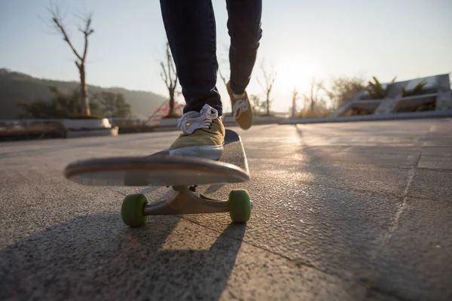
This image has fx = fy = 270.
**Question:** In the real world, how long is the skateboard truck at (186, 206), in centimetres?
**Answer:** 19.3 cm, roughly.

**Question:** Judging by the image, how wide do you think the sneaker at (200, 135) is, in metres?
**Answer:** I'd estimate 0.108 m.

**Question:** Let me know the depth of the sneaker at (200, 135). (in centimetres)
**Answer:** 52.6 cm.

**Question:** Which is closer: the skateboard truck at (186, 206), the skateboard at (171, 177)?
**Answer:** The skateboard is the nearer one.

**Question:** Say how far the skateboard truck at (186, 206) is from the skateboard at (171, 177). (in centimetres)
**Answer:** Straight line: 8.5 cm.

